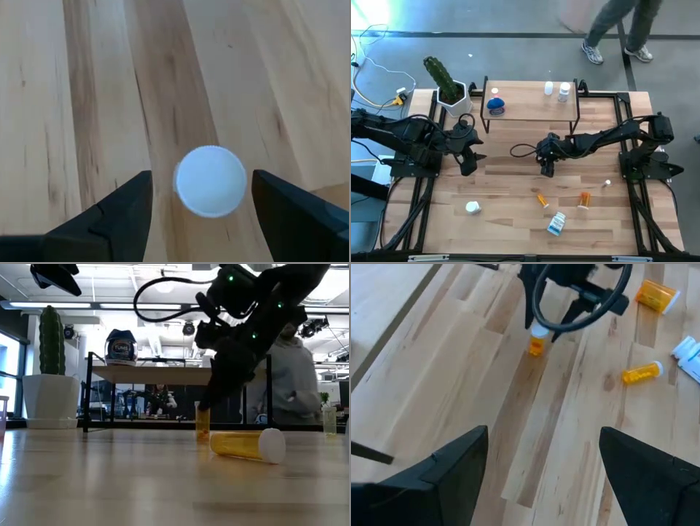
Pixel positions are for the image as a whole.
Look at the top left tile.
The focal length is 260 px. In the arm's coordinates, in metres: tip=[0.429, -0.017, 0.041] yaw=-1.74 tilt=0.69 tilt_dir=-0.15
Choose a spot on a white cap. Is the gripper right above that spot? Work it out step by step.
White cap: pixel (210, 181)
Spot straight below the gripper: (206, 181)
Error right in the picture ≈ 0.001 m
Error up in the picture ≈ -0.002 m
Picture right, in the arm's axes = (cos(yaw), sin(yaw)) = (cos(-1.74), sin(-1.74)) = (-0.168, -0.986)
Picture up, in the arm's axes = (-sin(yaw), cos(yaw)) = (0.986, -0.168)
Move = error right × picture right + error up × picture up = 0.001 × (-0.168, -0.986) + (-0.002) × (0.986, -0.168) = (-0.002, -0.001) m
Target = tip + move = (0.429, -0.017) + (-0.002, -0.001) = (0.427, -0.018) m
Length of the move = √((-0.002)² + (-0.001)²) = 0.002 m
Lined up (within 0.02 m)? 0.002 < 0.02, so yes
